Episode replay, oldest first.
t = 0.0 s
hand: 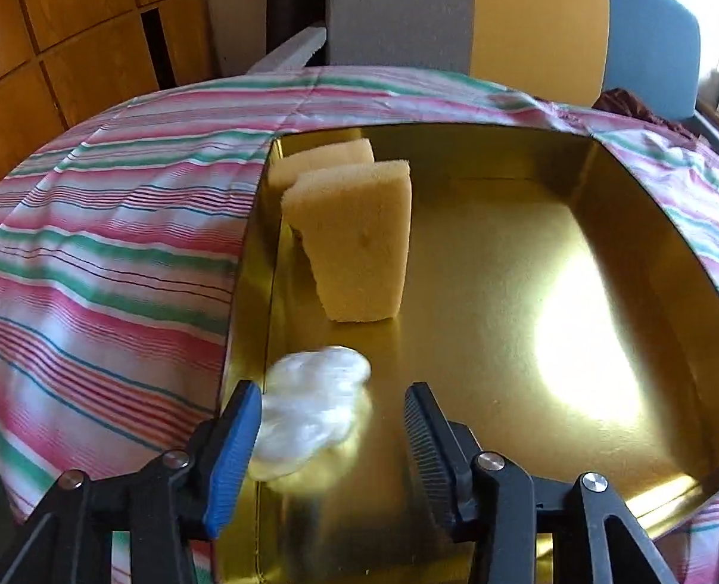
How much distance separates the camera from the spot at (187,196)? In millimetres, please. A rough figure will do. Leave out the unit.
283
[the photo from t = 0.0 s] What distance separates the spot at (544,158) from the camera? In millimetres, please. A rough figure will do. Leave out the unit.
270
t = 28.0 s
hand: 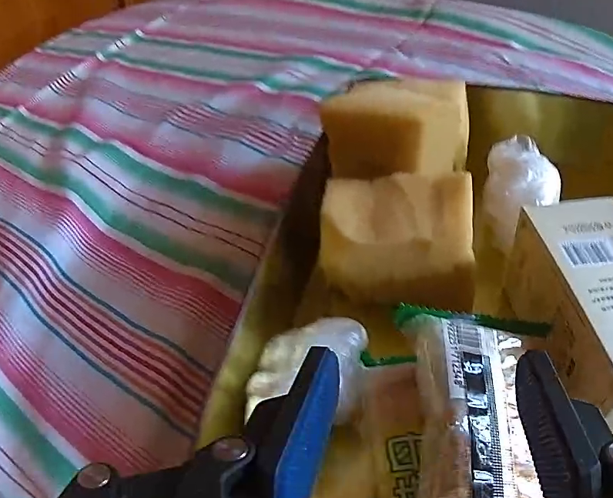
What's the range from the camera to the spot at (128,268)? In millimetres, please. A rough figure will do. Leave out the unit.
263
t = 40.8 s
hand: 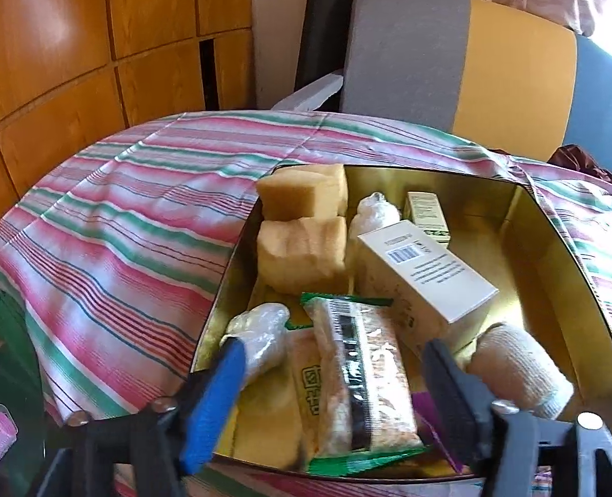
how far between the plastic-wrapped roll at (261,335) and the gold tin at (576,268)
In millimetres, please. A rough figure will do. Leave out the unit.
252
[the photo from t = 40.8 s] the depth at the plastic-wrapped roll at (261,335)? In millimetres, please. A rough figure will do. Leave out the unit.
181
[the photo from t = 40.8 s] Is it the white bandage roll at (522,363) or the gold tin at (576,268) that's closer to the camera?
white bandage roll
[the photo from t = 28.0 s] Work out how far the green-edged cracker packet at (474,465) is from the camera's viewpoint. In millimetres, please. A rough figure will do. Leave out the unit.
116
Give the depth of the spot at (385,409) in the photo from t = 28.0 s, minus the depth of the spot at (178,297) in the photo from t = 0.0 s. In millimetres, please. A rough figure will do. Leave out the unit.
-55
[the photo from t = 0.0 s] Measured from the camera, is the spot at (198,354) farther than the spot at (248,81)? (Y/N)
N
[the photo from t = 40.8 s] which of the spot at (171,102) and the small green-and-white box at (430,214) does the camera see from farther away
spot at (171,102)
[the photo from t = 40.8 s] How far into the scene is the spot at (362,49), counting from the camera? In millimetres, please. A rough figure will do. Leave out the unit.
860
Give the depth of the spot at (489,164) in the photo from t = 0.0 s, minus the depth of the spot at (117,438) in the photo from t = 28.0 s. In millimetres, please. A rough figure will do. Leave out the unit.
85
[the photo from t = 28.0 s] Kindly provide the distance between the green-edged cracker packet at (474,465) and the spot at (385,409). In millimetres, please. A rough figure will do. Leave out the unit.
48
